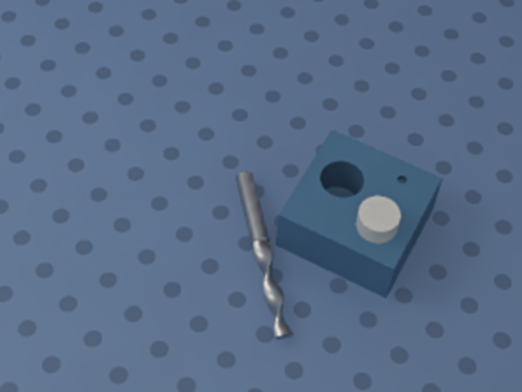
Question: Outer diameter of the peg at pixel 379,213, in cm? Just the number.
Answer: 3

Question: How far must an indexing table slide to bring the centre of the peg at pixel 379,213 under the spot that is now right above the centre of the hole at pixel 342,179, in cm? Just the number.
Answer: 4

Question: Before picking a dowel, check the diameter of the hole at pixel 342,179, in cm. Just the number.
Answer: 3

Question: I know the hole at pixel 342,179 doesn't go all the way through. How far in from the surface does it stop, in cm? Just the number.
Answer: 3

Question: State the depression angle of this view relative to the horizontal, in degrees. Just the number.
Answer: 57

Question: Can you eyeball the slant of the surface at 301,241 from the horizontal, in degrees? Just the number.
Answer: 90

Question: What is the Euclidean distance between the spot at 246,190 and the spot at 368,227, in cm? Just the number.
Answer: 10

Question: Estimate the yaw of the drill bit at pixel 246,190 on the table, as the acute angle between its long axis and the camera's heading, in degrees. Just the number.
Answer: 16

